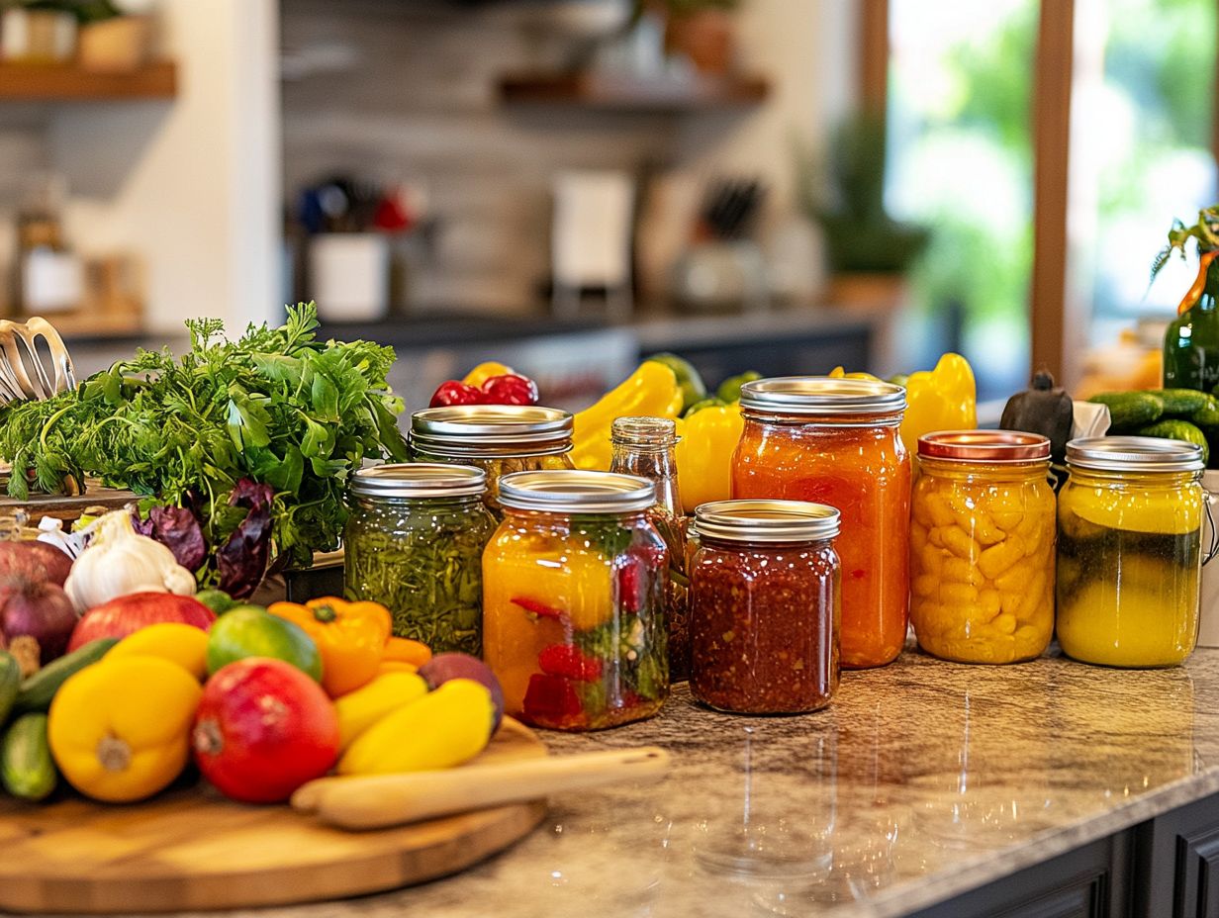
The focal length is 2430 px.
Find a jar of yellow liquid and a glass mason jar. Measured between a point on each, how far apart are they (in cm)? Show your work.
Jar of yellow liquid: at (1129, 551), depth: about 133.1 cm
Glass mason jar: at (845, 479), depth: about 131.6 cm
Difference in the image plane: about 16.2 cm
Depth difference = 133.1 - 131.6 = 1.5 cm
Straight-line distance = sqrt(difference in the image plane^2 + depth difference^2) = sqrt(16.2^2 + 1.5^2) = 16.3 cm
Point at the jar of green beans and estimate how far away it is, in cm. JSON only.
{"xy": [420, 550], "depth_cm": 123.4}
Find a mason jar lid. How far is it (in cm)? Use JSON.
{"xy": [823, 397], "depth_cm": 130.4}
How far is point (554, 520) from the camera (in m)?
1.201
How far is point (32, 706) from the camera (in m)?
1.100
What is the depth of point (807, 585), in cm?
122.6
